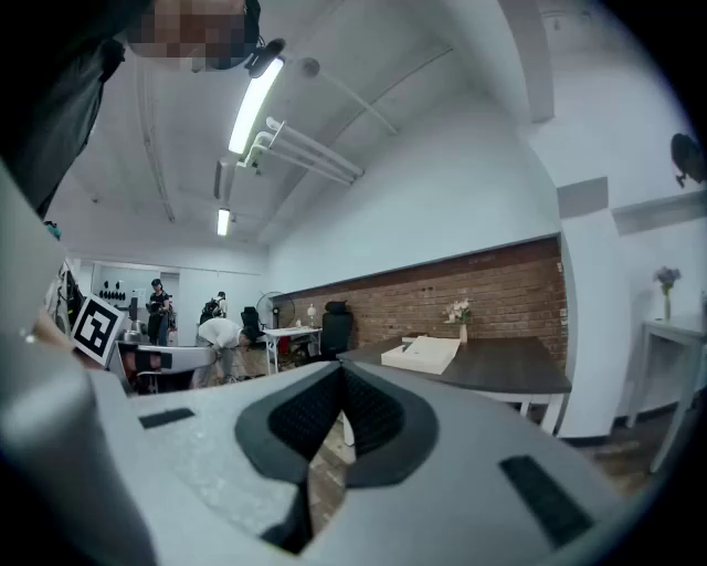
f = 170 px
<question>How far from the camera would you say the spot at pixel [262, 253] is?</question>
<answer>~15.4ft.</answer>
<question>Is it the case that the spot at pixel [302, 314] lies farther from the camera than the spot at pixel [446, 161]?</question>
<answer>Yes.</answer>
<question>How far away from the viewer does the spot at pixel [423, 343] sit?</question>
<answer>~3.6ft.</answer>
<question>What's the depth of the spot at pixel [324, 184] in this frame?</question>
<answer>~8.4ft.</answer>
